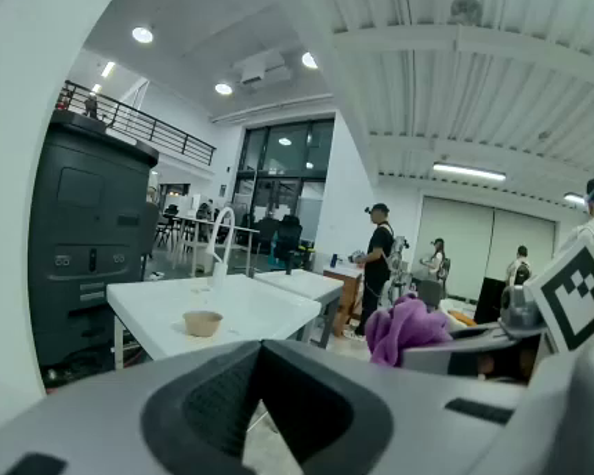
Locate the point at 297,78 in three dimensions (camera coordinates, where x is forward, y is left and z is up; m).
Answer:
(4.210, -0.148, 3.722)

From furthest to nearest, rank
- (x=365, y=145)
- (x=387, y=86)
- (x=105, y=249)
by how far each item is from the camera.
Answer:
(x=365, y=145) > (x=387, y=86) > (x=105, y=249)

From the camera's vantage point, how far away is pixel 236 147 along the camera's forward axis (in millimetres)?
5599

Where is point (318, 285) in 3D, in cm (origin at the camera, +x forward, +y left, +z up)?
(132.1, -14.0, -30.2)

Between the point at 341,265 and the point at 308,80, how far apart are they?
4.345 meters

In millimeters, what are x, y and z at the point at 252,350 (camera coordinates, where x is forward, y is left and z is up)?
(97, 21, -58)

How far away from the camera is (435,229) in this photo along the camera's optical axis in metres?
4.001

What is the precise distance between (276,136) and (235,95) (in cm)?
163.9

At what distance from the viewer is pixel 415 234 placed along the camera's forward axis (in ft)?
13.438

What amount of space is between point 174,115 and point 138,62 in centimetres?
161.3

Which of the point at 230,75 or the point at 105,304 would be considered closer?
the point at 105,304

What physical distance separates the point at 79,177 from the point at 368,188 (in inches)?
183.49

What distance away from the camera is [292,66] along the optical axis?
152.19 inches

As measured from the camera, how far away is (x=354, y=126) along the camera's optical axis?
2.474 metres

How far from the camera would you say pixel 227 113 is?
5418 millimetres

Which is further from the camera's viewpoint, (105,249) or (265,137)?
(265,137)

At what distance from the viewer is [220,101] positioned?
513.0 cm

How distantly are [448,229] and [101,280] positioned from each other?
5.057 metres

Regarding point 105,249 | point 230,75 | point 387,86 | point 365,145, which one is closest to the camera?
point 105,249

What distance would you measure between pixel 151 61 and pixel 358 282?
587.2cm

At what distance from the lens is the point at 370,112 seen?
92.15 inches

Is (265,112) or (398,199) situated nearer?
(398,199)

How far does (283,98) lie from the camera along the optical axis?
4904mm
